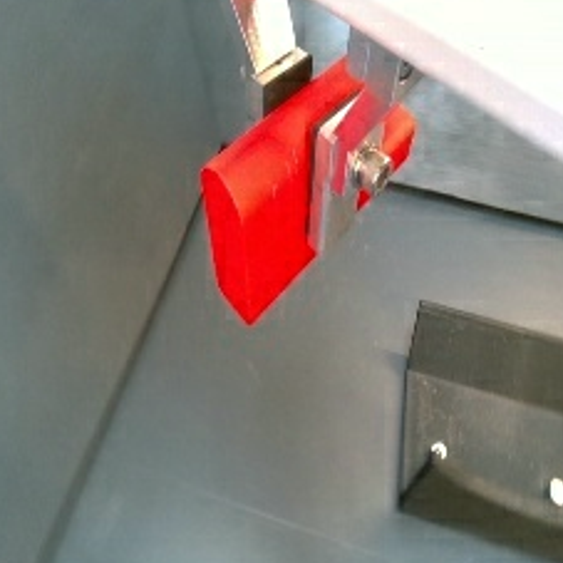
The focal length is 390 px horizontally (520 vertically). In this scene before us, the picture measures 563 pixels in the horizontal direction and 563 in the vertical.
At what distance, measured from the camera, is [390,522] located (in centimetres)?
25.1

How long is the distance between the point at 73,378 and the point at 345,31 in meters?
0.327

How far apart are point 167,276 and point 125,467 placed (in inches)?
4.90

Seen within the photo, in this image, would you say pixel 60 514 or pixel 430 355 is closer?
pixel 60 514

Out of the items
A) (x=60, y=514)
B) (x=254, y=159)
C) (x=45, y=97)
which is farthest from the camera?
(x=45, y=97)

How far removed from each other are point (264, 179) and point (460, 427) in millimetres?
225

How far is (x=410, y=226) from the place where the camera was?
1.205 feet

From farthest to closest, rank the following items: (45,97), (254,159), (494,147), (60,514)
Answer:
(494,147), (45,97), (60,514), (254,159)

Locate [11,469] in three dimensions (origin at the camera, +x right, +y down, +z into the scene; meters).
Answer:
(-0.163, 0.085, 0.229)

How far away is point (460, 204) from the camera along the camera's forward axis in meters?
0.379

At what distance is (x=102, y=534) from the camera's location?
246mm

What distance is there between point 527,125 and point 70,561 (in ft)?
0.947

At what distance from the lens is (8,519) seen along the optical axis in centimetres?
22.5

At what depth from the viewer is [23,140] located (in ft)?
0.860

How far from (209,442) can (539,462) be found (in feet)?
0.742

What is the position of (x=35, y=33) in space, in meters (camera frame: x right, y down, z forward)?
(-0.179, -0.136, 0.279)

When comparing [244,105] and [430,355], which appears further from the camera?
[244,105]

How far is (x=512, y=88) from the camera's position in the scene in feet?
0.201

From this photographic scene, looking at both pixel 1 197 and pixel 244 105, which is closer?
pixel 1 197

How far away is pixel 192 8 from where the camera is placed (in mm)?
395

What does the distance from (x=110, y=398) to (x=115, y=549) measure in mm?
76

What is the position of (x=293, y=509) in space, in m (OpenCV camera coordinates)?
(0.008, 0.113, 0.254)

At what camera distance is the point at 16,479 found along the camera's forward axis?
0.230 metres
